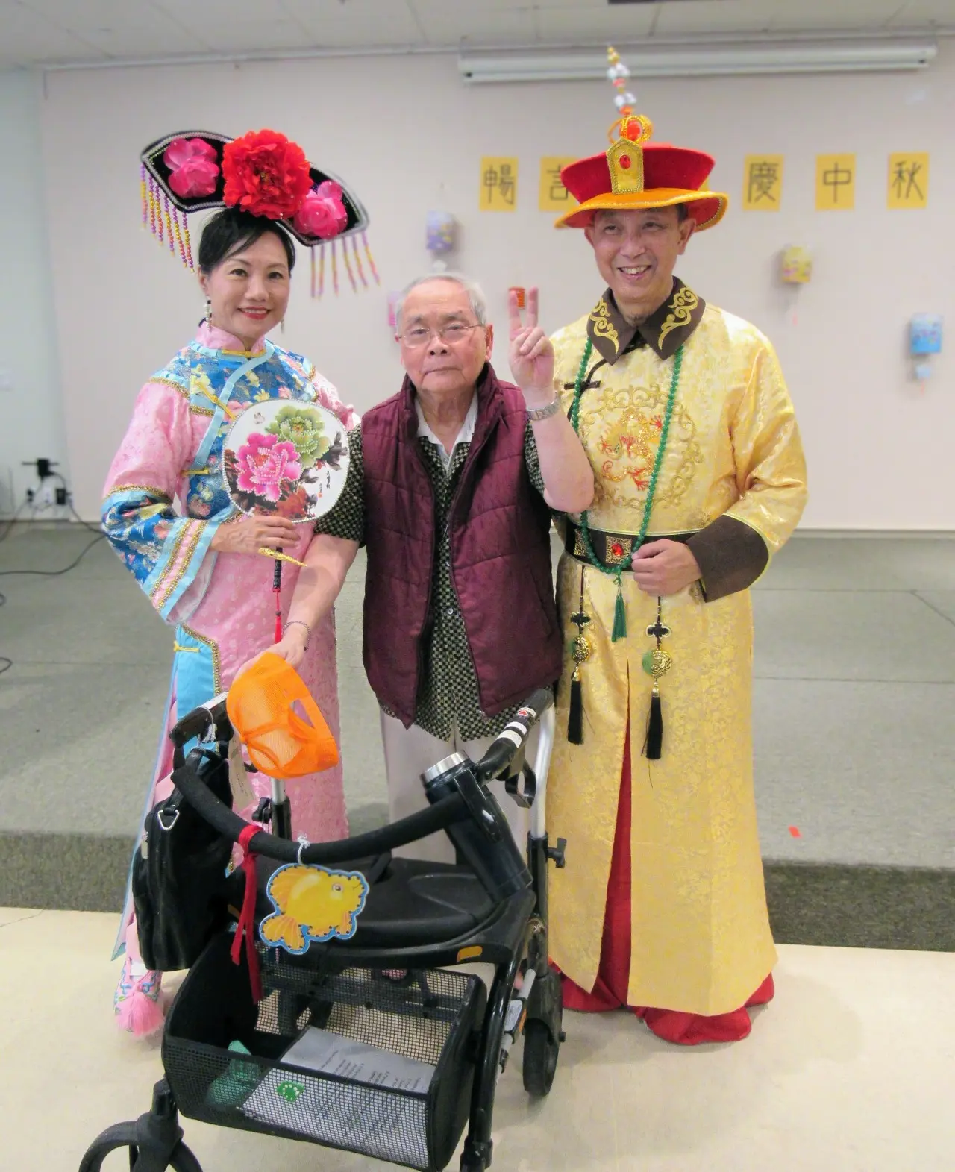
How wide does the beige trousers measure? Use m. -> 0.35 metres
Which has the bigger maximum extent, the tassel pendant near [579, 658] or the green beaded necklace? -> The green beaded necklace
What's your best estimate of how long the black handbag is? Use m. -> 0.34 metres
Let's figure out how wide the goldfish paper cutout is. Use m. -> 0.17 metres
